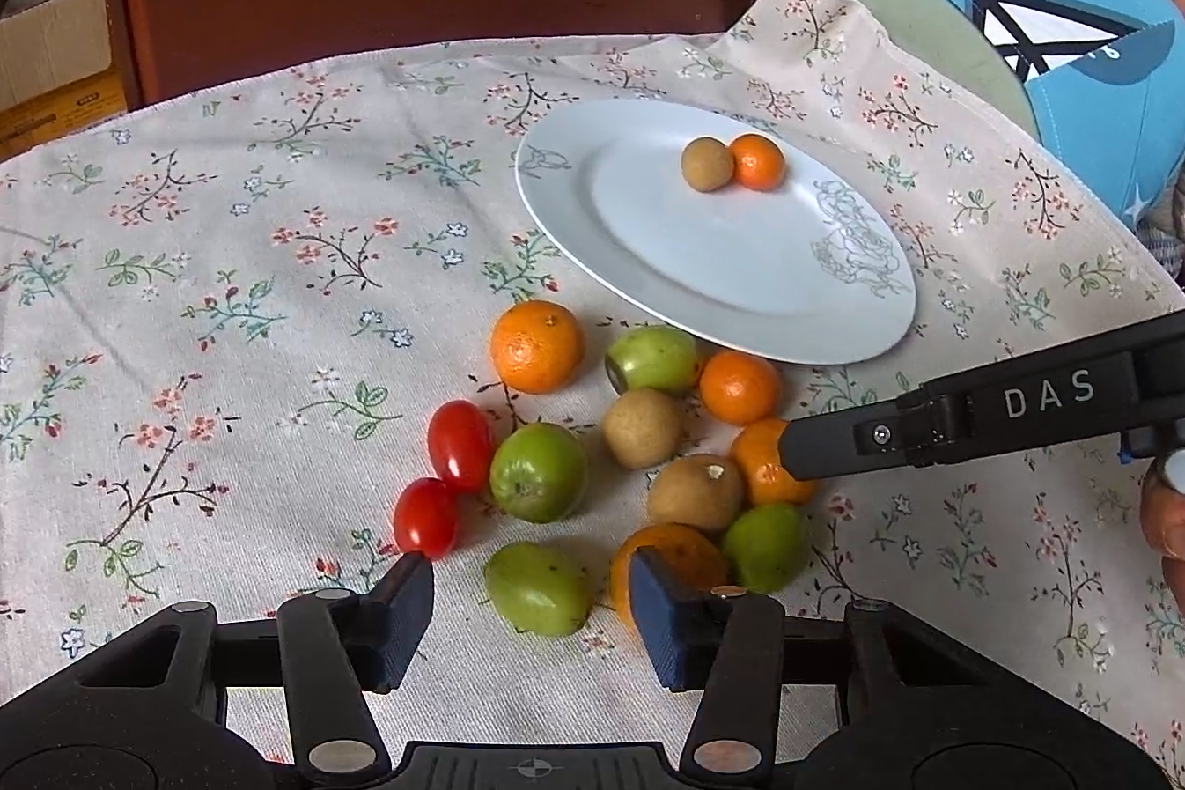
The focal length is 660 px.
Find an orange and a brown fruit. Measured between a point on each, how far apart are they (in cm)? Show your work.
Orange: at (537, 341), depth ≈ 21.6 cm
Brown fruit: at (699, 491), depth ≈ 19.0 cm
Offset across the image ≈ 6.7 cm
Depth offset = 21.6 − 19.0 = 2.6 cm
Total distance = √(offset across the image² + depth offset²) = √(6.7² + 2.6²) = 7.2 cm
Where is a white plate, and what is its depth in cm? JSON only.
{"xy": [797, 273], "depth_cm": 28.8}
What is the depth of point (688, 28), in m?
0.425
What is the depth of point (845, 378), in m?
0.258
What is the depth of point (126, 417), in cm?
20.0
